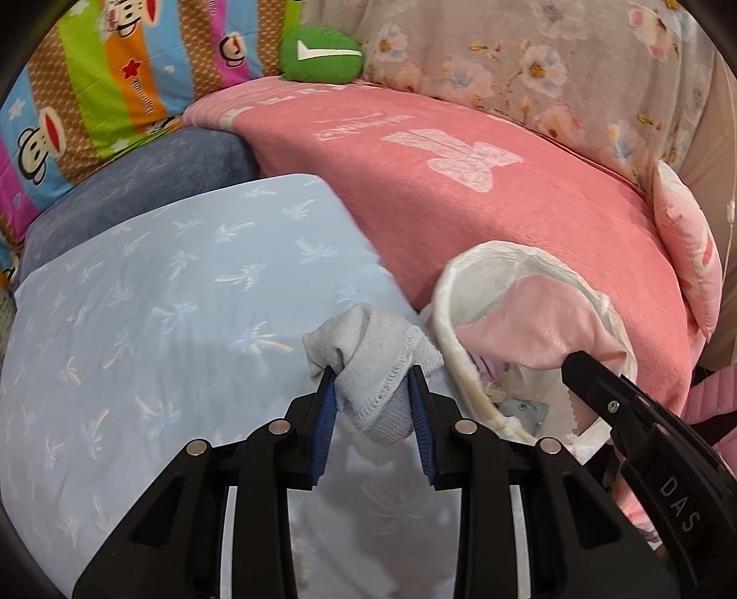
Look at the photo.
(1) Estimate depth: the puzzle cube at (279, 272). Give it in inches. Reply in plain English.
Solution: No puzzle cube in view, so I can't say.
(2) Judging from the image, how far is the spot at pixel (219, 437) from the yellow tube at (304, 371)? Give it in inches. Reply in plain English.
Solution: I don't see a yellow tube.
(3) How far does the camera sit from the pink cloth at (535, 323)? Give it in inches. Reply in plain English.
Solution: The pink cloth at (535, 323) sits about 5.3 inches away.
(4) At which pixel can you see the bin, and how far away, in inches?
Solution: (465, 277), 12.3 inches
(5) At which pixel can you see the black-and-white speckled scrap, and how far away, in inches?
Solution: I can't see the black-and-white speckled scrap here.
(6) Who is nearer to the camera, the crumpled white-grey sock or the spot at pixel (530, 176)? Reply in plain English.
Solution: The crumpled white-grey sock, by the look of it.
